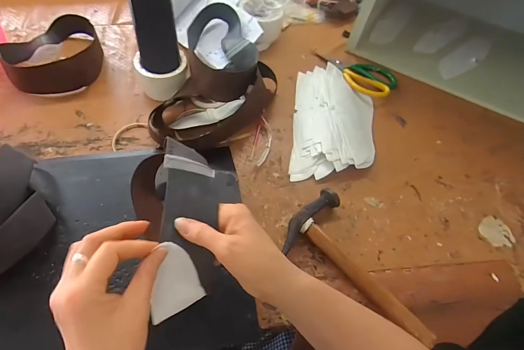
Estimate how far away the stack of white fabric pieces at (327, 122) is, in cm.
55.3
